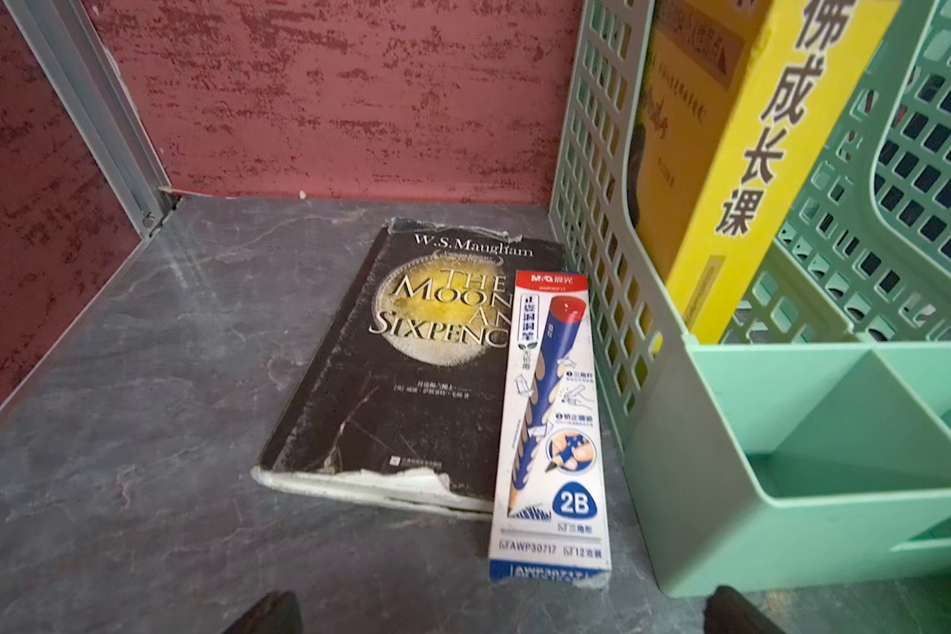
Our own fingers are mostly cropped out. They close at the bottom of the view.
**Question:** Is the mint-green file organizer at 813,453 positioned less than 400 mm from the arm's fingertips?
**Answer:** yep

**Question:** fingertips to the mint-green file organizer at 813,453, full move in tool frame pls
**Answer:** right: 15.1 cm, down: 3.6 cm, forward: 10.0 cm

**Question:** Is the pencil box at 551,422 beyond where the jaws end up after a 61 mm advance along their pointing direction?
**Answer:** yep

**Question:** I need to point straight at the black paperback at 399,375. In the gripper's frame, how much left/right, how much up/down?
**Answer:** left: 5.8 cm, down: 2.4 cm

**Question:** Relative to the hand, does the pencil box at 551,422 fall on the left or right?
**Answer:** right

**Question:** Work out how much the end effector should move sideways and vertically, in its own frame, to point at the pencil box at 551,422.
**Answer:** right: 2.6 cm, down: 2.5 cm

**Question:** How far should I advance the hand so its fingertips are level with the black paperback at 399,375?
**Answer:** 15.3 cm

